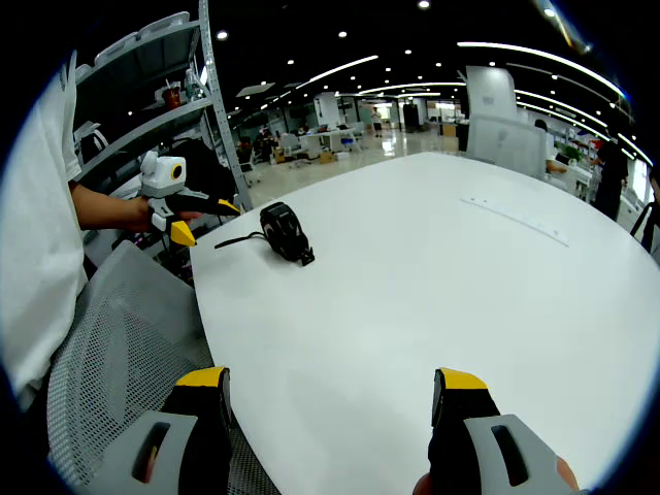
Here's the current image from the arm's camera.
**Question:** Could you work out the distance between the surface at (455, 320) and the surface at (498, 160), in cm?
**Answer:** approx 101.1 centimeters

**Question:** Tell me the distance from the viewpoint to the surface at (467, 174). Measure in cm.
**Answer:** 56.1 centimeters, roughly.

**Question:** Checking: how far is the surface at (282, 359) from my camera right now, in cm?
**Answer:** The camera is 20.2 centimeters from the surface at (282, 359).

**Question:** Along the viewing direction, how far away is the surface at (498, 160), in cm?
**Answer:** Looks like 73.6 centimeters.

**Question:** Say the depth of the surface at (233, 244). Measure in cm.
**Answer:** It's roughly 47.4 centimeters from the lens.

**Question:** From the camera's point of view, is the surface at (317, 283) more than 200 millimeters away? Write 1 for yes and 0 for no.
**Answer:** 1

